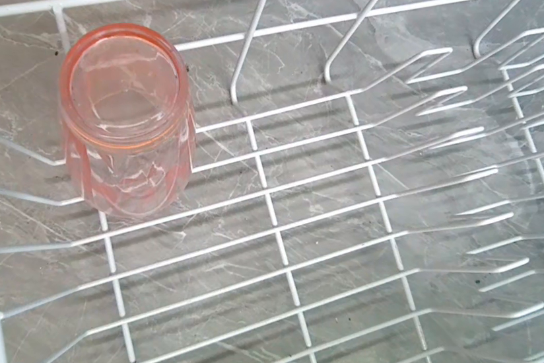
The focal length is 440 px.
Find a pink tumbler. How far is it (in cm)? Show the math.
Location: (125, 112)
Opposite edges: (62, 129), (192, 113)
Apparent size = sqrt((192 - 62)^2 + (129 - 113)^2) = 131 px
True size: about 6.0 cm
Depth = focal length * true size / apparent size = 440 * 6.0 / 131 = 20.2 cm
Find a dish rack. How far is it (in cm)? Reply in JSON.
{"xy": [403, 233], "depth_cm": 33.7}
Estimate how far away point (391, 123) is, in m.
0.36
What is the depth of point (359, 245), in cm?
32.4
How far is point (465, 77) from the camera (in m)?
0.39
